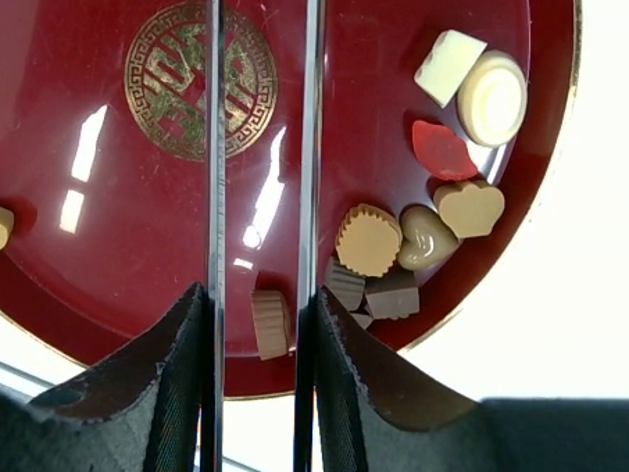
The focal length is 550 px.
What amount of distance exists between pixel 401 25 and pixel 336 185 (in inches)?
2.86

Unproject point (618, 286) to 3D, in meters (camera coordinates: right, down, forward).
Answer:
(0.140, 0.023, 0.262)

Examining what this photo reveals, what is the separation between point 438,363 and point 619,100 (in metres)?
0.145

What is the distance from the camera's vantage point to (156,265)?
0.885 feet

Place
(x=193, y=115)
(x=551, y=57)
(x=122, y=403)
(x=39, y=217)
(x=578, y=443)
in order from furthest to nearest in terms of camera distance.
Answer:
(x=39, y=217) → (x=193, y=115) → (x=551, y=57) → (x=122, y=403) → (x=578, y=443)

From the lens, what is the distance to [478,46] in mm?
204

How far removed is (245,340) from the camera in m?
0.278

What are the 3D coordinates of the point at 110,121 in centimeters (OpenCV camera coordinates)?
(-9.6, -5.4, 24.7)

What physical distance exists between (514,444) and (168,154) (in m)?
0.236

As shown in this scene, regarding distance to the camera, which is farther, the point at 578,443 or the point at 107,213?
the point at 107,213

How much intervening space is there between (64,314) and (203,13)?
0.167 meters

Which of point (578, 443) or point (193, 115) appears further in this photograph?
point (193, 115)

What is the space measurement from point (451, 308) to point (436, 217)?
0.133 ft

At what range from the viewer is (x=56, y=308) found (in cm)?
27.5

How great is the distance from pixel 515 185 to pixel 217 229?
14.0cm

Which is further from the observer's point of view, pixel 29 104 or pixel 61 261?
pixel 61 261

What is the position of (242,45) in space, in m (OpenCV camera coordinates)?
(-0.031, -0.082, 0.232)

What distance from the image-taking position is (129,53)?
23.6 cm

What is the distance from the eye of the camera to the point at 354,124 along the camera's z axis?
24.0cm

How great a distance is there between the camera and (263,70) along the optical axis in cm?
23.5

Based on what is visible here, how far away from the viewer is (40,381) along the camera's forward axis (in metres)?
0.304

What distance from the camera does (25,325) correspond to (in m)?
0.263

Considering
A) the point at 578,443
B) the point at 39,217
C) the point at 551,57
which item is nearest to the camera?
the point at 578,443
